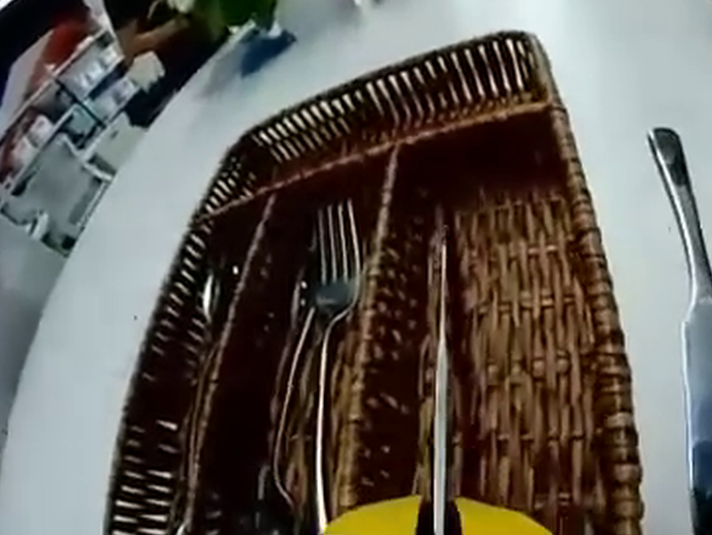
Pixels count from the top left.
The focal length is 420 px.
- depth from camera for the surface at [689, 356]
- Around 121 millimetres
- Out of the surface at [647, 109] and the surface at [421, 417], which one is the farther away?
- The surface at [647, 109]
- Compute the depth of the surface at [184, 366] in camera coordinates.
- Around 258 millimetres
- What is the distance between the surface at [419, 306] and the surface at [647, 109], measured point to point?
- Around 188 millimetres
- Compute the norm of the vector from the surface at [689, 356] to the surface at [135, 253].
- Around 579 millimetres
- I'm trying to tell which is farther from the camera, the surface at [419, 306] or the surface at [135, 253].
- The surface at [135, 253]
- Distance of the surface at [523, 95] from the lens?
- Around 252 millimetres
